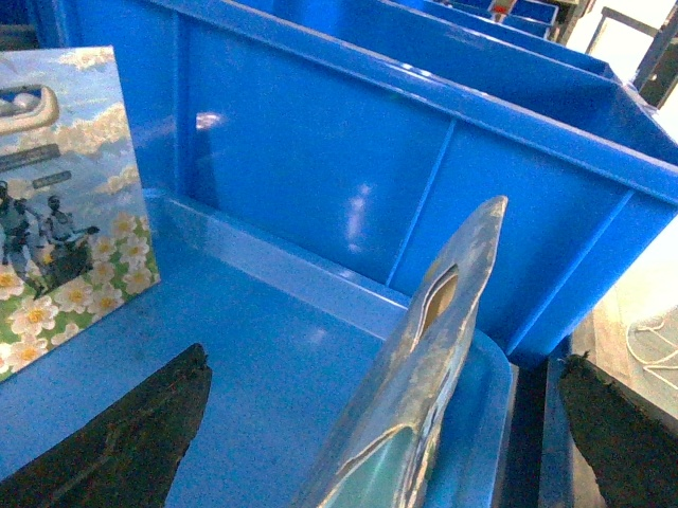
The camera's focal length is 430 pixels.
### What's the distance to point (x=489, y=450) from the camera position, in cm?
22 cm.

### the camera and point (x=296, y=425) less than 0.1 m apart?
No.

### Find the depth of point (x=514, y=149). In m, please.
0.23 m.

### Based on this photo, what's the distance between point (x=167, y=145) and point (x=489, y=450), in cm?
30 cm.

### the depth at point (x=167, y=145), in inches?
13 in.

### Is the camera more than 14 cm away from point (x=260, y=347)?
Yes.

